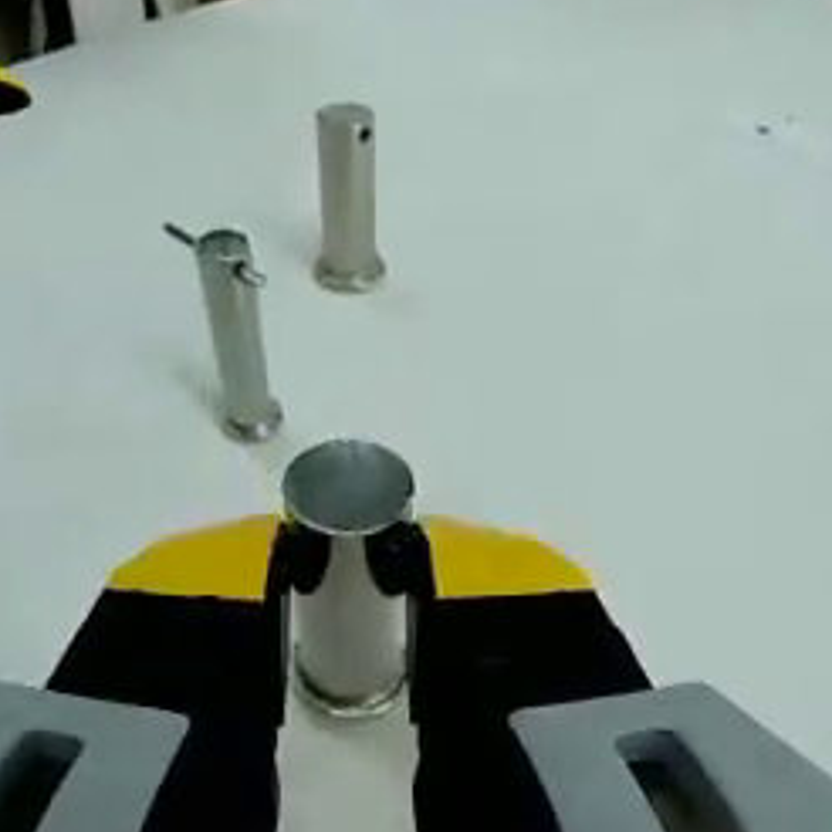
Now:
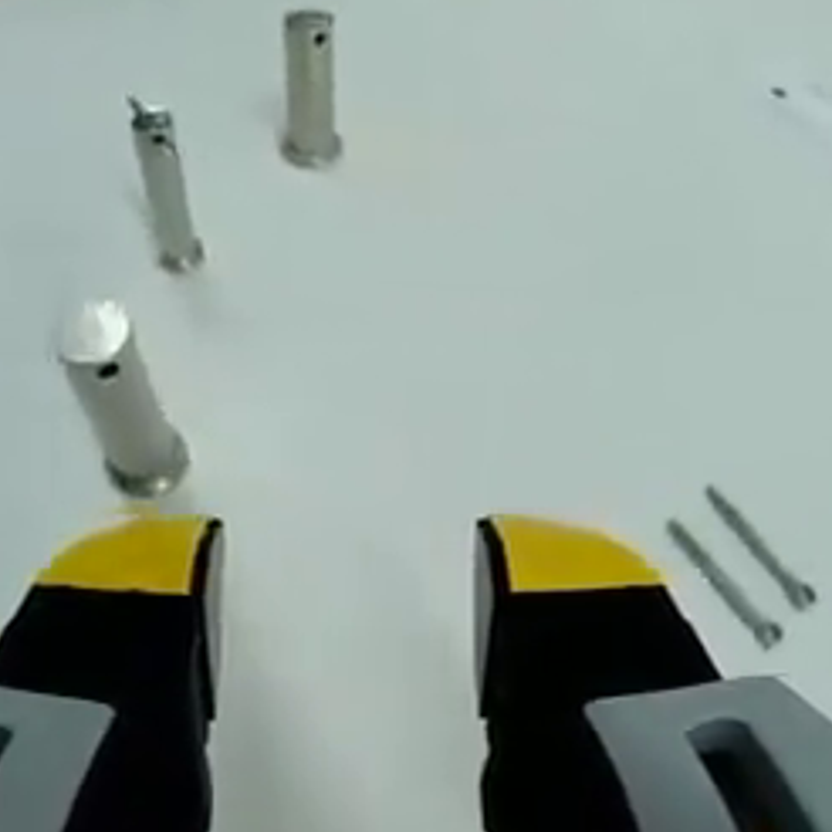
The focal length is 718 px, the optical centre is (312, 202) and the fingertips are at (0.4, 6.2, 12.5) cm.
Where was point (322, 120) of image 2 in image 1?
[363, 234]
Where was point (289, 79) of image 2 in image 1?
[323, 190]
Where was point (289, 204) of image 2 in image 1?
[350, 335]
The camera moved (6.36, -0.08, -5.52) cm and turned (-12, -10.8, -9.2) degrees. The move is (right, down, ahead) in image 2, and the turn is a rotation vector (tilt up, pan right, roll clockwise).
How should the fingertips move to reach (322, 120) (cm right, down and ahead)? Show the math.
Same point in image 1: (363, 234)
Lens distortion: small
With the camera's turn undone = (363, 234) rotated by (12, 10.8, 9.2) degrees = (510, 101)
Disparity in x = 510 − 322 = 188 px
Pixels from centre = 510 − 312 = 198 px
Depth = (focal length × move right − pixels from centre × move ahead) ÷ disparity = (718 × 6.36 − 198 × (-5.52)) ÷ 188 = (4566.48 − (-1092.96)) ÷ 188 = 5659.44 ÷ 188 = 30.1 cm
Right of the camera = (x − centre x) × depth ÷ focal length = (322 − 312) × 30.1 ÷ 718 = 0.4 cm
Down from the camera = (y − centre y) × depth ÷ focal length = (120 − 202) × 30.1 ÷ 718 = -3.4 cm
Offset = (right, down, depth) − fingertips = (0.4, -3.4, 30.1) − (0.4, 6.2, 12.5) = (0.0, -9.6, 17.6) cm
Would closing now pinch that exact spot? no
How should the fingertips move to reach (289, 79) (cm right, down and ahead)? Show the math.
Same point in image 1: (323, 190)
Lens distortion: small
With the camera's turn undone = (323, 190) rotated by (12, 10.8, 9.2) degrees = (477, 48)
Disparity in x = 477 − 289 = 188 px
Pixels from centre = 477 − 312 = 165 px
Depth = (focal length × move right − pixels from centre × move ahead) ÷ disparity = (718 × 6.36 − 165 × (-5.52)) ÷ 188 = (4566.48 − (-910.8)) ÷ 188 = 5477.28 ÷ 188 = 29.1 cm
Right of the camera = (x − centre x) × depth ÷ focal length = (289 − 312) × 29.1 ÷ 718 = -0.9 cm
Down from the camera = (y − centre y) × depth ÷ focal length = (79 − 202) × 29.1 ÷ 718 = -5.0 cm
Offset = (right, down, depth) − fingertips = (-0.9, -5.0, 29.1) − (0.4, 6.2, 12.5) = (-1.3, -11.2, 16.6) cm
Would closing now pinch that exact spot? no
